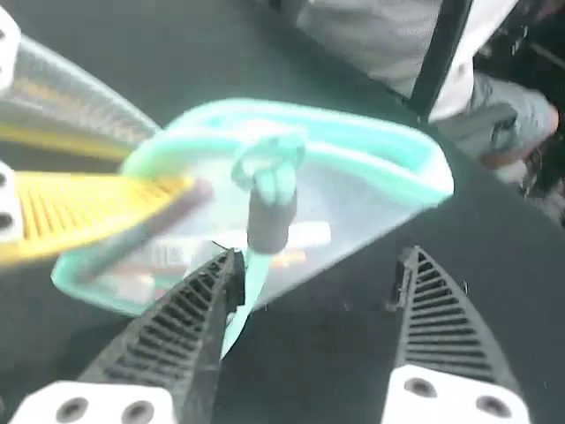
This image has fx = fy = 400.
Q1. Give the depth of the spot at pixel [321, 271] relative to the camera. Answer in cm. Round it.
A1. It's about 35 centimeters away.

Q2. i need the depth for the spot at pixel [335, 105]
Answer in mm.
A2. I'd estimate 493 millimeters.

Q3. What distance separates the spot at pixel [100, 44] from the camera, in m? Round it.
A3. 0.47 meters or so.

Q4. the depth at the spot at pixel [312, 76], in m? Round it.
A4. Estimated at 0.52 meters.

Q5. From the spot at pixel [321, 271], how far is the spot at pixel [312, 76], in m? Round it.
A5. It's about 0.28 meters.

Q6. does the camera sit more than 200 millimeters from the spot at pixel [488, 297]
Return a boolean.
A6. true

